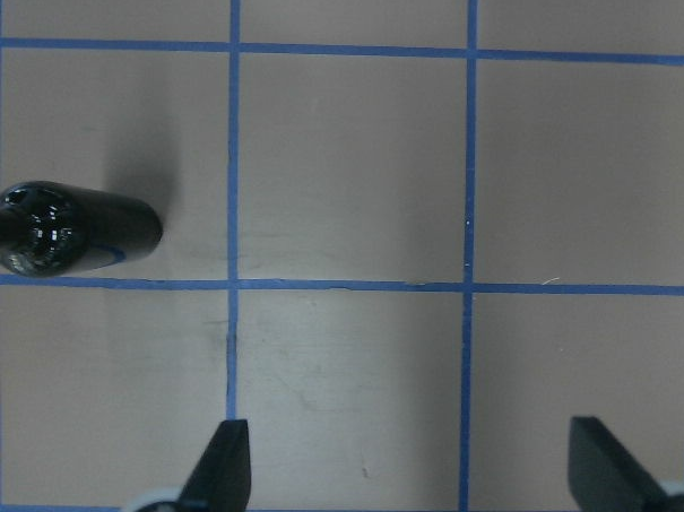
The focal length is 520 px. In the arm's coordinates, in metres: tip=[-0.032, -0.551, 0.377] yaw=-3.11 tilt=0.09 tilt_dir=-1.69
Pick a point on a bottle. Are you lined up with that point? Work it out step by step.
Bottle: at (59, 228)
Going straight down, the gripper lands at: (372, 292)
Offset right in the picture: about -0.227 m
Offset up in the picture: about 0.066 m
Picture right, in the arm's axes = (cos(yaw), sin(yaw)) = (cos(-3.11), sin(-3.11)) = (-1.000, -0.032)
Picture up, in the arm's axes = (-sin(yaw), cos(yaw)) = (0.032, -1.000)
Move = offset right * picture right + offset up * picture up = -0.227 * (-1.000, -0.032) + 0.066 * (0.032, -1.000) = (0.229, -0.059) m
New position = tip + move = (-0.032, -0.551) + (0.229, -0.059) = (0.197, -0.610) m
Distance to move = sqrt(0.229^2 + (-0.059)^2) = 0.236 m
Lined up (within 0.02 m)? 0.236 >= 0.02, so no
